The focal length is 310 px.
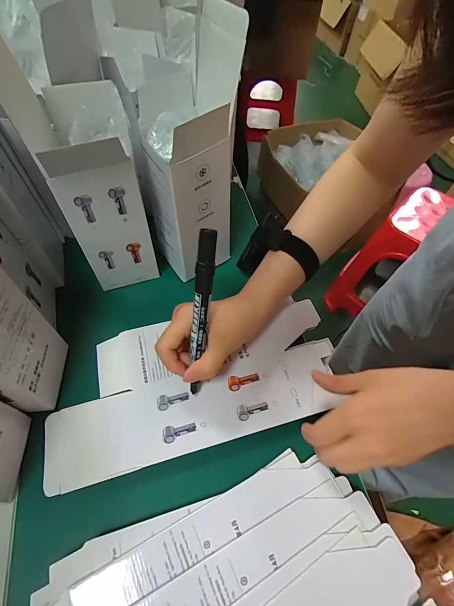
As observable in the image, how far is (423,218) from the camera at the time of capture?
97.6cm

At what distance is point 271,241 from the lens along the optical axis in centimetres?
34.1

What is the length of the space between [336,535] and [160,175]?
1.097 ft

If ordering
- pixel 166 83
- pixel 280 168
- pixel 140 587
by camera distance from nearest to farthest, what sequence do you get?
pixel 140 587
pixel 166 83
pixel 280 168

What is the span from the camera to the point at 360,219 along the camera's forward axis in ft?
1.111

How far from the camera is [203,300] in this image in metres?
0.258

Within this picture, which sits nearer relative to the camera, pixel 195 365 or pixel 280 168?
pixel 195 365

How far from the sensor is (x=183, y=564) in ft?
0.756

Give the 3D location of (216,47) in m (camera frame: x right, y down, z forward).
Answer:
(-0.009, -0.215, 0.263)

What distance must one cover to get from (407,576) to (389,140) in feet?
1.167

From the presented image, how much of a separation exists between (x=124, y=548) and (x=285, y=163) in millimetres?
1392

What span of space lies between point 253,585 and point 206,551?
39mm

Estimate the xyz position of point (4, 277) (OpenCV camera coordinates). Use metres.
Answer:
(-0.170, -0.020, 0.240)

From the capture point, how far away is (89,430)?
290 millimetres

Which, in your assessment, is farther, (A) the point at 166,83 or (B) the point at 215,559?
(A) the point at 166,83

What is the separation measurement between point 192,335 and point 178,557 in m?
0.165

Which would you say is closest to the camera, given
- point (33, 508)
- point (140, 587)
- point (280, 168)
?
point (140, 587)

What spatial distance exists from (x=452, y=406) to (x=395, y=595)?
14.3 cm

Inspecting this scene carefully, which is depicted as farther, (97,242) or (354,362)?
(354,362)

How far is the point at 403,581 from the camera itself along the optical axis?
9.06 inches

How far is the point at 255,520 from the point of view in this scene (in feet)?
0.816

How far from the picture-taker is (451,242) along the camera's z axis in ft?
1.219

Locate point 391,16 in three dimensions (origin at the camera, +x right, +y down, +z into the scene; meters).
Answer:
(1.022, -1.777, 1.943)
